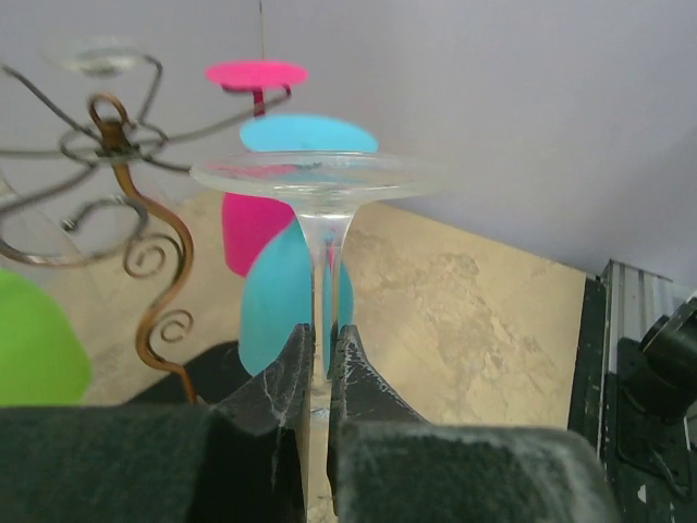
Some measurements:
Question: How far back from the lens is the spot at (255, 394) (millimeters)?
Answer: ~85 mm

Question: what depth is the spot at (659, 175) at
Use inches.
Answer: ~25.0 in

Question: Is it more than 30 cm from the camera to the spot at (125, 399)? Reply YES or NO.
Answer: YES

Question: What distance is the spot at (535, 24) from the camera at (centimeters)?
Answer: ~60.8 cm

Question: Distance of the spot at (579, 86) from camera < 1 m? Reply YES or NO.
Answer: YES

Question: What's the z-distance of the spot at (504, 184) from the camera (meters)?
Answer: ~0.754 m

